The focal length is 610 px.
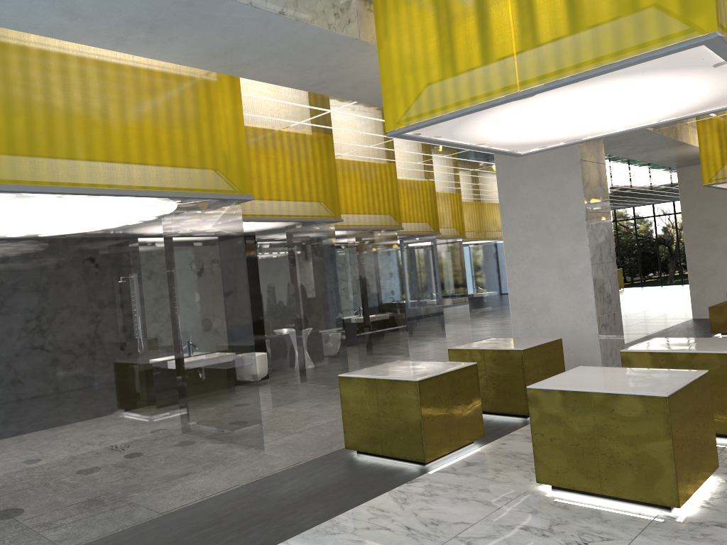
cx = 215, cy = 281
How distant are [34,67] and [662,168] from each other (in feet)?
90.0

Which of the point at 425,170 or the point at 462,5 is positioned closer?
the point at 462,5

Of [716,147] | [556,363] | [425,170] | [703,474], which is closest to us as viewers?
[703,474]

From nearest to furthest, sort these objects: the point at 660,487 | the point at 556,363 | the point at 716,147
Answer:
the point at 660,487
the point at 556,363
the point at 716,147

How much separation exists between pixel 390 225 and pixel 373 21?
1116 centimetres

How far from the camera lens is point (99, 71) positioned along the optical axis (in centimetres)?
781

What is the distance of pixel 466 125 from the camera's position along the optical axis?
277 inches

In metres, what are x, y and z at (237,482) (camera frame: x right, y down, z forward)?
(0.27, 2.61, 7.89)

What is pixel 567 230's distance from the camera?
38.7ft

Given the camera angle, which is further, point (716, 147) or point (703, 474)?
point (716, 147)

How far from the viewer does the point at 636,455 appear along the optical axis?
5864 mm

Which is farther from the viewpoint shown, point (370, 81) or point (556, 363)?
point (556, 363)

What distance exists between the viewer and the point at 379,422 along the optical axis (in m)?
8.15

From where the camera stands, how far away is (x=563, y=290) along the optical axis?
11.9m

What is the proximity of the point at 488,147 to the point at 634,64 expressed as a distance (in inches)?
126

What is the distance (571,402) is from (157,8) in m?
5.83

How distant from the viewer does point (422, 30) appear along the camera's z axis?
6.66 m

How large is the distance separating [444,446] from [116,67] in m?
6.57

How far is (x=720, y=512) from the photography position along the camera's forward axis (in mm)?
5684

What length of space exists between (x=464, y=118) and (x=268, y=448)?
18.1ft

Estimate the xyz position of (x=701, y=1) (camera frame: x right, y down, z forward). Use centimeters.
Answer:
(386, -223, 481)

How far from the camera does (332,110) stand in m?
12.3

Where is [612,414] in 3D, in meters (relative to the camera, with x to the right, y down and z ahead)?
(3.92, 1.32, 6.00)
